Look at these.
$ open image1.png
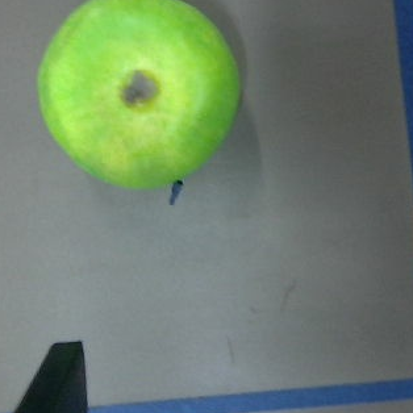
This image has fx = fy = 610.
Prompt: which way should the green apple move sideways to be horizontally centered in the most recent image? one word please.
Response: right

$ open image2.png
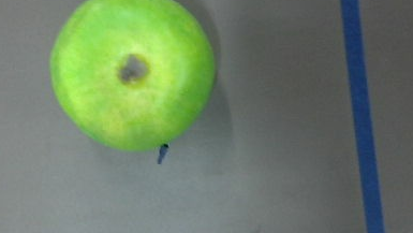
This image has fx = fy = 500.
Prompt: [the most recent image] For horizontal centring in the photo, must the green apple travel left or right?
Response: right

